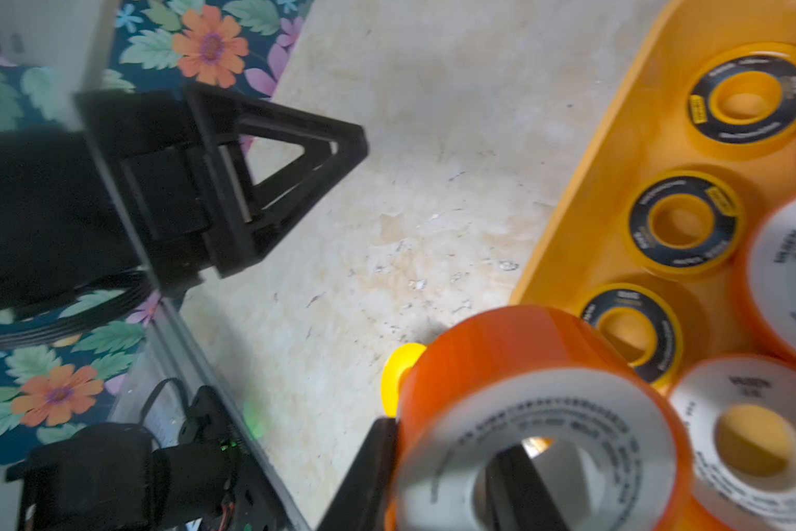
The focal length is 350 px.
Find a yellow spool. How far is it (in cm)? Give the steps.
Pixel: (757, 90)
Endpoints: (740, 46), (771, 152)
Span in the image = sqrt((771 - 740)**2 + (152 - 46)**2) = 110 px
Actual span ~ 5.6 cm
Depth = focal length * actual span / span in the image = 350 * 5.6 / 110 = 17.8 cm
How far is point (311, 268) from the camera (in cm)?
37.6
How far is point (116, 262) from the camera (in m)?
0.122
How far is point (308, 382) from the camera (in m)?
0.337
